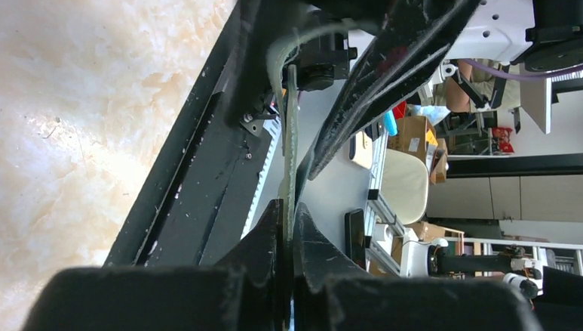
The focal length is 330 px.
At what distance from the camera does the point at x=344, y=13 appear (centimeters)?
16.0 centimeters
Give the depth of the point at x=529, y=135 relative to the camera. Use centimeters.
393.4 centimeters
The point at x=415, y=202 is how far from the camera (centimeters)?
134.7 centimeters
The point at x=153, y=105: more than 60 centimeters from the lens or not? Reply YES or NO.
NO
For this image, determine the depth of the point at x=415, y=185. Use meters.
1.382 meters
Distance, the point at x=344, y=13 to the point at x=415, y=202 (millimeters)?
1303 millimeters
